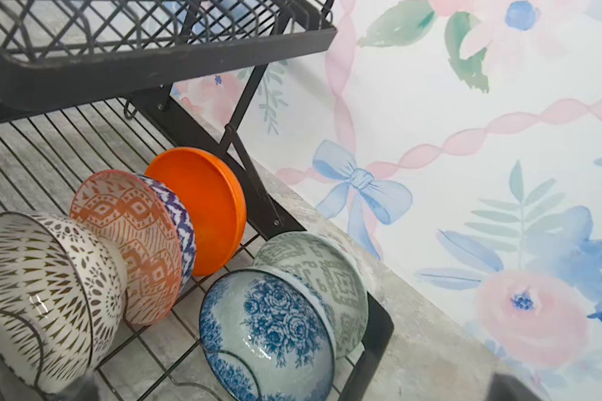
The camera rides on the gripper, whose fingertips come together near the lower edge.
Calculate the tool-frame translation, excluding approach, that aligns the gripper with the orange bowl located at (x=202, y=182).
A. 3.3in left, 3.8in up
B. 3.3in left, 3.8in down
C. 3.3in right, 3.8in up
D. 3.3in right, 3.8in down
B. 3.3in left, 3.8in down
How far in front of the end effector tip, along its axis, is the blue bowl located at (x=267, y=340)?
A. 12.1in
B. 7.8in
B. 7.8in
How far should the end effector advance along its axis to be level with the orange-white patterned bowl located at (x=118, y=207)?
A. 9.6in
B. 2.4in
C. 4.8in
A. 9.6in
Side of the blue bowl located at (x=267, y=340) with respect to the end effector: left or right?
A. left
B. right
A. left
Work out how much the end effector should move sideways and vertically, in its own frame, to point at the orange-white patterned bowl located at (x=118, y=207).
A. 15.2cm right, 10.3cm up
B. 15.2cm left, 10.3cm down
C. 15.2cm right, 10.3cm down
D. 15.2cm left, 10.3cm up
B. 15.2cm left, 10.3cm down
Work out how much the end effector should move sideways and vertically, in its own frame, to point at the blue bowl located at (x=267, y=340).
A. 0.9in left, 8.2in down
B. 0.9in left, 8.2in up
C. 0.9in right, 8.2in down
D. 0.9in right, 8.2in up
A. 0.9in left, 8.2in down
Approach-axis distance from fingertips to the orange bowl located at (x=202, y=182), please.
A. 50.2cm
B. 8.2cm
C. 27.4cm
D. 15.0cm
C. 27.4cm
